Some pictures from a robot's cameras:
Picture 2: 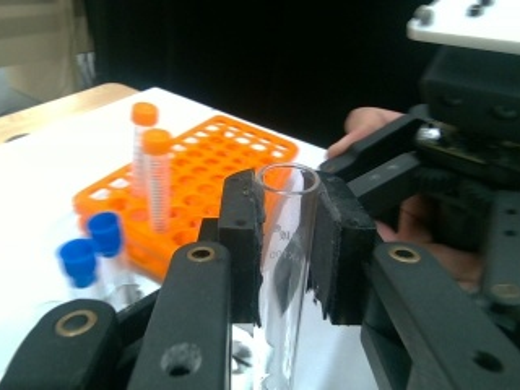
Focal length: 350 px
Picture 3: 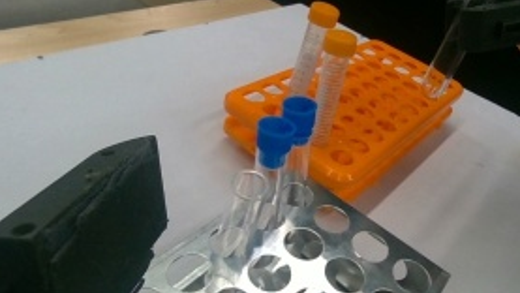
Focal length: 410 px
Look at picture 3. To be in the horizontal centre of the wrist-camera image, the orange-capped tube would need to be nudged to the left.
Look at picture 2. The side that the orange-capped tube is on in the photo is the left.
